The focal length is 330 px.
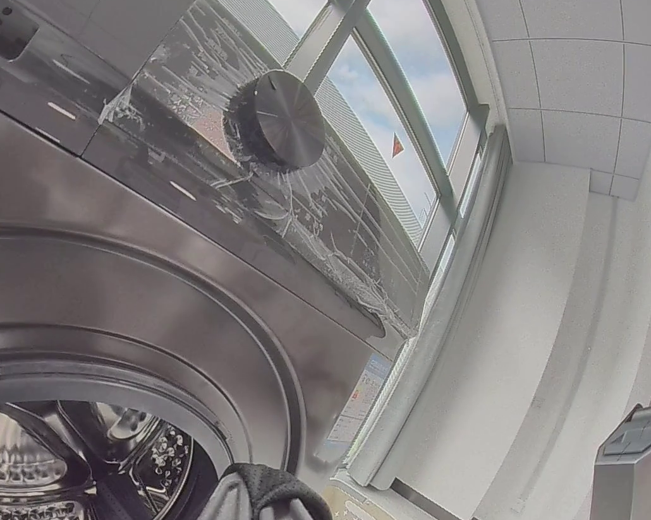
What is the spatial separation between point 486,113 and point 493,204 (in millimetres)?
706

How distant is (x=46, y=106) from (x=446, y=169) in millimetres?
2501

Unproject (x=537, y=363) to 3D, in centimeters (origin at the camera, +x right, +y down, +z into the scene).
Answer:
(147.1, 64.4, 203.7)

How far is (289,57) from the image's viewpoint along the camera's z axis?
3.812ft

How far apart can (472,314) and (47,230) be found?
99.55 inches

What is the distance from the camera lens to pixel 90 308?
5.35 inches

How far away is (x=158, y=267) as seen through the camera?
0.517ft

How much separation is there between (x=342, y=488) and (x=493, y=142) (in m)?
2.656

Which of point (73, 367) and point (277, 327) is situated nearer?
point (73, 367)

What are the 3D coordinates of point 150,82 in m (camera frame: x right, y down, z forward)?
(-0.074, -0.084, 0.126)

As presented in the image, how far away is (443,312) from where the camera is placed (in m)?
2.172

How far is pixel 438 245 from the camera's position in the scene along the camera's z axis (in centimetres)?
229.5

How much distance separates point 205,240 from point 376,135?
1.627 m

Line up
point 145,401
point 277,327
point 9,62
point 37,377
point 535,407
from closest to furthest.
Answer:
point 9,62 < point 37,377 < point 145,401 < point 277,327 < point 535,407

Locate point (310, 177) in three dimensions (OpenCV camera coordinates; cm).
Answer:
(-0.9, -5.5, 21.7)

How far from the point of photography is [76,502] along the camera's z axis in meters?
0.339

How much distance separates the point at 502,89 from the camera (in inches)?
86.59

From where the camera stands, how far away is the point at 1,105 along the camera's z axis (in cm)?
8.5

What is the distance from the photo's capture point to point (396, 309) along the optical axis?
33.7cm

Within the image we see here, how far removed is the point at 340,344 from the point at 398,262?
0.341 ft

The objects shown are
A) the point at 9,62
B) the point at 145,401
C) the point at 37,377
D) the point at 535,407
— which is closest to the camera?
the point at 9,62

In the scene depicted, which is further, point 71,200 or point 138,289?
point 138,289
